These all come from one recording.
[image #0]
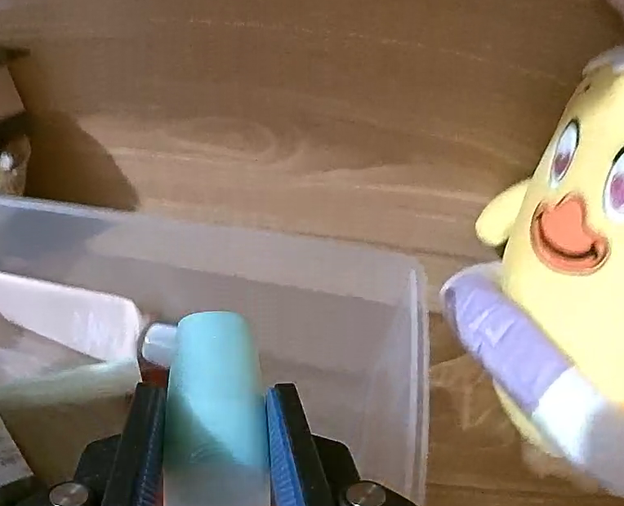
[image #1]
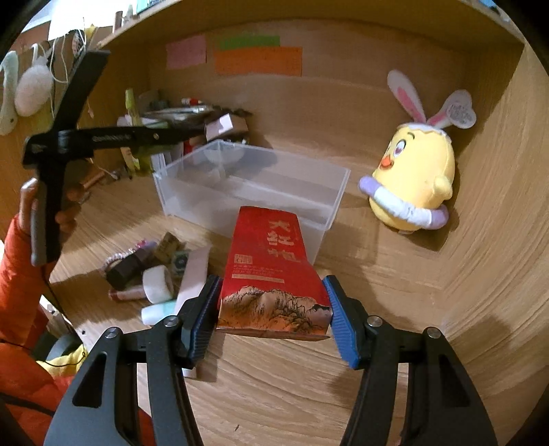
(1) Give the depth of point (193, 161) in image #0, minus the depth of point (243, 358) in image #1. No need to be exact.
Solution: 5 inches.
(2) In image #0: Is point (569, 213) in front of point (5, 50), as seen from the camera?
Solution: Yes.
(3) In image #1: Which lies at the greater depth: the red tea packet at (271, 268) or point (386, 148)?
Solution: Point (386, 148).
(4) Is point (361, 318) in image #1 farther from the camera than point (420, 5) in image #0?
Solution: No.
